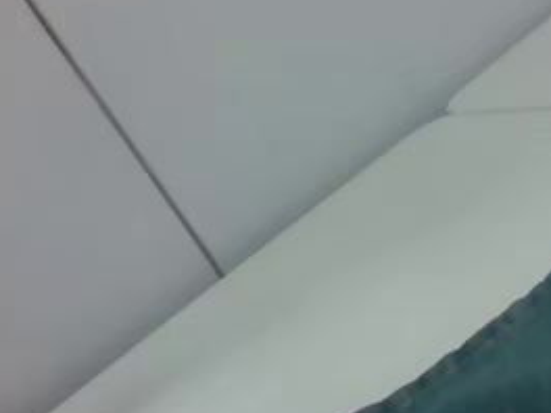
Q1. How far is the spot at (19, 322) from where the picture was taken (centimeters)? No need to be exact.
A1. 85 centimeters

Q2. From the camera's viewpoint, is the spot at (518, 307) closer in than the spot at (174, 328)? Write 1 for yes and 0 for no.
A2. 1

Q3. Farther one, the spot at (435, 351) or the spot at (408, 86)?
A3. The spot at (408, 86)

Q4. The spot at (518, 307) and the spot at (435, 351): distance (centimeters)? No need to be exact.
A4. 5 centimeters

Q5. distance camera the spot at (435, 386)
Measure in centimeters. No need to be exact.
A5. 54 centimeters

